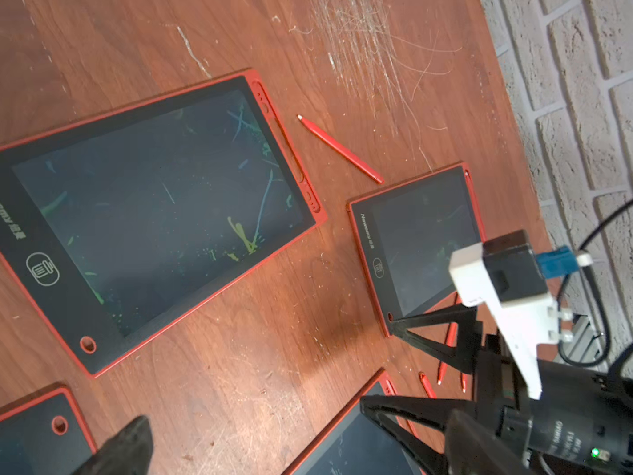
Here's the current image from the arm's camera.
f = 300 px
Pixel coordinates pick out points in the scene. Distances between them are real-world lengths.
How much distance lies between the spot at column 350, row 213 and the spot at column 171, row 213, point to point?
6.6 in
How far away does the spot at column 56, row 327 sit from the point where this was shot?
7.0 in
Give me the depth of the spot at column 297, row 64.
11.7 in
